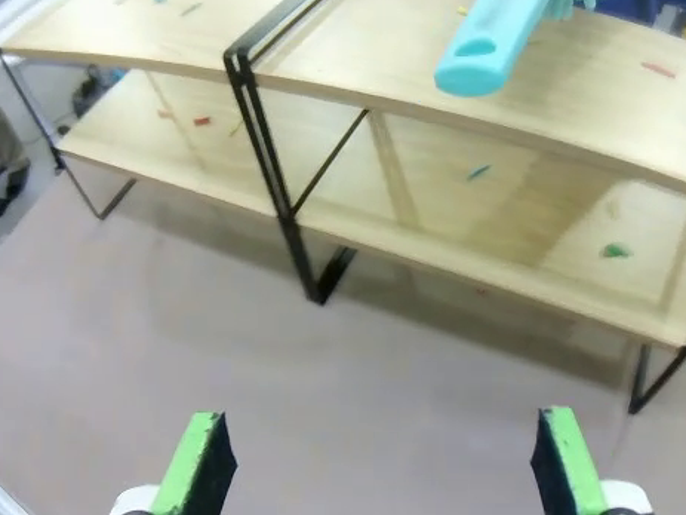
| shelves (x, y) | (x=565, y=86) |
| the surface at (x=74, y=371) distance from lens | 67 cm |
